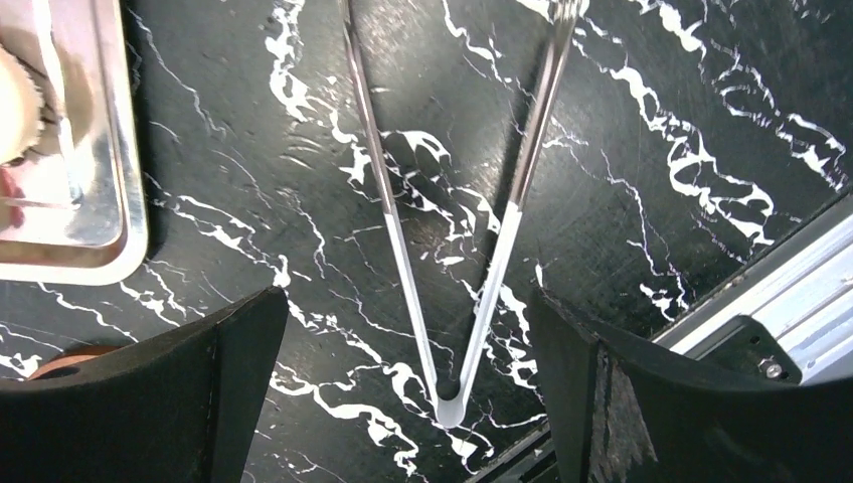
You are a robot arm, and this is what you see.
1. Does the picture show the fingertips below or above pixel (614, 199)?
Below.
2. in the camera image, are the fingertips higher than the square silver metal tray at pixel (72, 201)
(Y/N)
N.
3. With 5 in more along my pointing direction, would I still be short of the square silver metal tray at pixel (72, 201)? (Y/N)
N.
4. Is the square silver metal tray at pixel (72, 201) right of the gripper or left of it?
Left.
